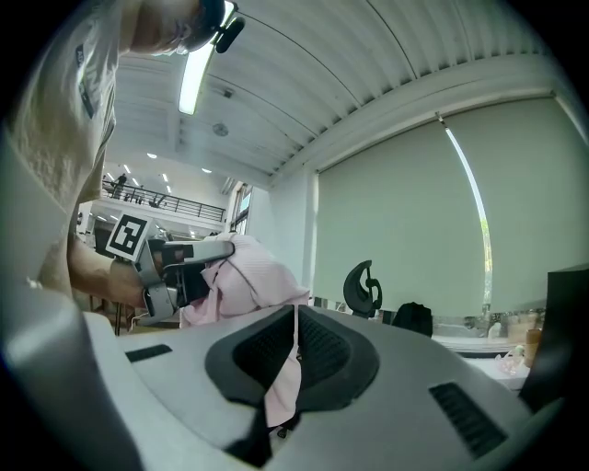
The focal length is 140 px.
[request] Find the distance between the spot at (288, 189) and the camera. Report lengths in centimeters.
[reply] approximately 226.4 centimeters
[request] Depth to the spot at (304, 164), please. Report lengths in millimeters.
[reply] approximately 2047 millimeters
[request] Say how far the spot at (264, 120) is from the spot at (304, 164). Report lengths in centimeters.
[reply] approximately 85.7 centimeters
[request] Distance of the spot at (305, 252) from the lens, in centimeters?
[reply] approximately 171.8 centimeters
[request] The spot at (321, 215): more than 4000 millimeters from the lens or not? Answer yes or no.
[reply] no
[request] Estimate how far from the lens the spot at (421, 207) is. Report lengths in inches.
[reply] approximately 38.0 inches
